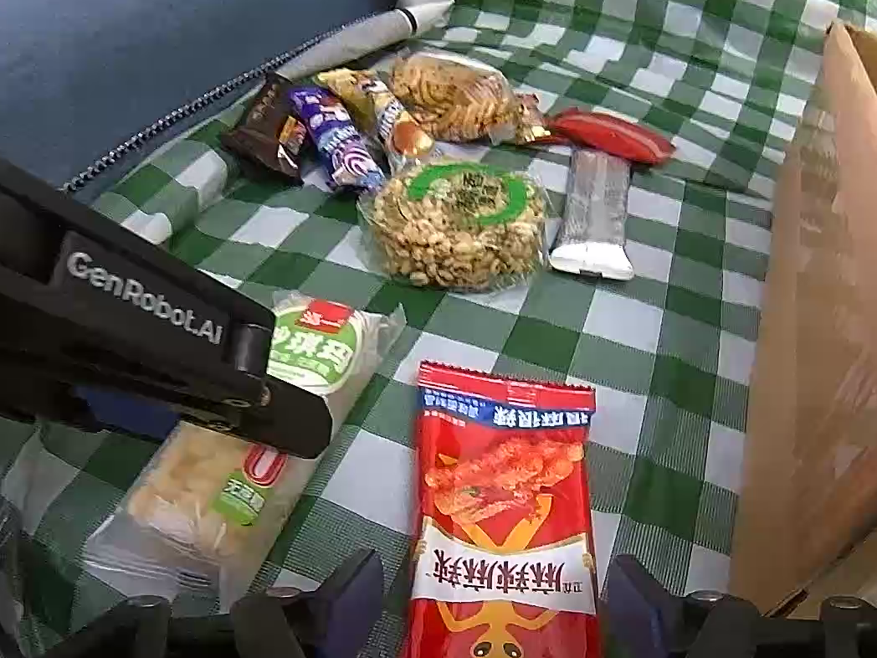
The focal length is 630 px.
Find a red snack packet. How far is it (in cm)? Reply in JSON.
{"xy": [500, 655], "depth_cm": 14.3}
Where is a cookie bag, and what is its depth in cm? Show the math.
Pixel: (458, 225)
Endpoints: (361, 214), (545, 235)
Apparent size = sqrt((545 - 361)^2 + (235 - 214)^2) = 185 px
Actual size ≈ 8.5 cm
Distance from the camera = focal length * actual size / apparent size = 630 * 8.5 / 185 = 28.9 cm
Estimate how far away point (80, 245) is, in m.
0.076
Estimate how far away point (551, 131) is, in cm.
37.7
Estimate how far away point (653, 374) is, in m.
0.253
